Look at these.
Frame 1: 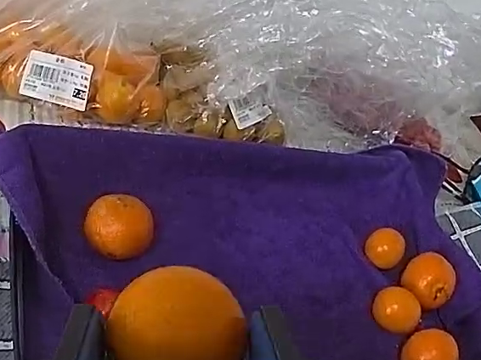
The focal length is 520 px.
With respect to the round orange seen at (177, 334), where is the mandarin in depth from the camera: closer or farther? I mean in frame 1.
farther
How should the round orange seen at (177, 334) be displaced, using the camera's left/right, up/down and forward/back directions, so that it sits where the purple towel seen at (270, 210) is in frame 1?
right: 7.3 cm, up: 1.4 cm, forward: 28.3 cm
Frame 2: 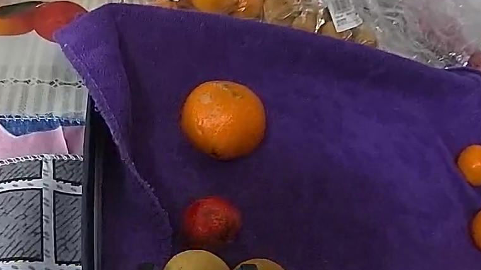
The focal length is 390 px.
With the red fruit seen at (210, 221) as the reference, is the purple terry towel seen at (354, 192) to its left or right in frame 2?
right
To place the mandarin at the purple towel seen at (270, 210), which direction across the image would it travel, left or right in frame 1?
right
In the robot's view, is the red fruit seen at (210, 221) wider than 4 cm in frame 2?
no
